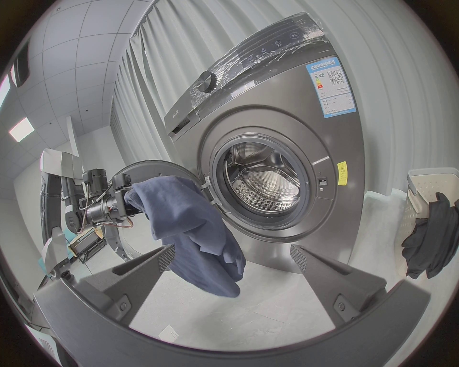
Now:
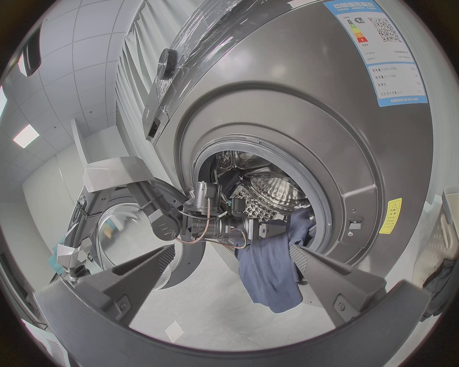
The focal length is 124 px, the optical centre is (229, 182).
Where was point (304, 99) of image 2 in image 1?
[289, 115]
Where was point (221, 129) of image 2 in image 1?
[241, 129]
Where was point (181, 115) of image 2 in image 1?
[212, 118]
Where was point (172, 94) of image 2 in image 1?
[208, 103]
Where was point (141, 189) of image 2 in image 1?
moved
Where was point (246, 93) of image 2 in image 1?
[259, 110]
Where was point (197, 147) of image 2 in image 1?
[221, 140]
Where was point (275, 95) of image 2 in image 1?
[275, 113]
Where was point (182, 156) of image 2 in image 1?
[204, 148]
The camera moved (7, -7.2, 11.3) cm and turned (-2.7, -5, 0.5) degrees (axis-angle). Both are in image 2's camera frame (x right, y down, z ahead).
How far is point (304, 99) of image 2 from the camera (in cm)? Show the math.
In image 1: (289, 115)
Lens distortion: too large to triangulate
Depth by eye ~ 9.5 cm
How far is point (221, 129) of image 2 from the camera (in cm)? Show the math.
In image 1: (241, 129)
Lens distortion: small
Without the rotation = (241, 129) rotated by (2.7, 5, -0.5) degrees = (252, 121)
Disparity in x = 252 - 221 = 31 px
Pixels from centre = 252 - 229 = 23 px
Depth = (focal length * move right - pixels from centre * move ahead) / disparity = (124 * 7 - 23 * 11.3) / 31 = (868 - 259.9) / 31 = 608.1 / 31 = 19.6 cm
